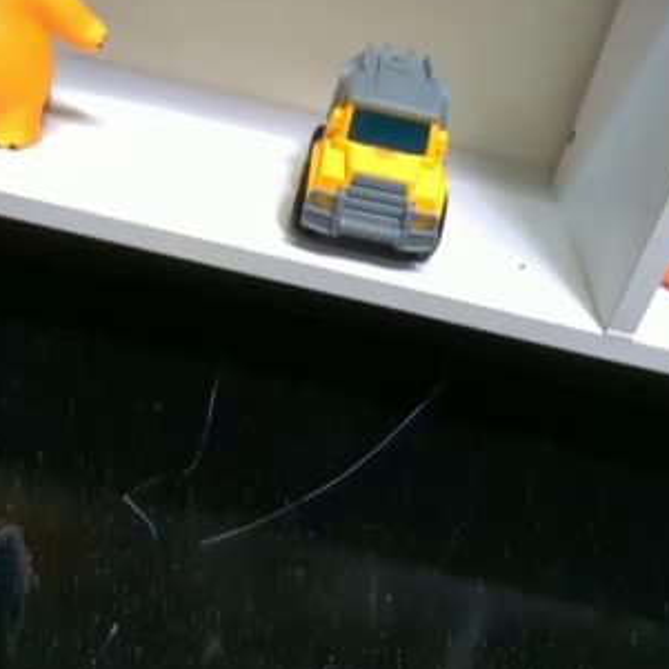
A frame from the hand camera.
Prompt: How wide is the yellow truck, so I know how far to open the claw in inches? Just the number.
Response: 2.1

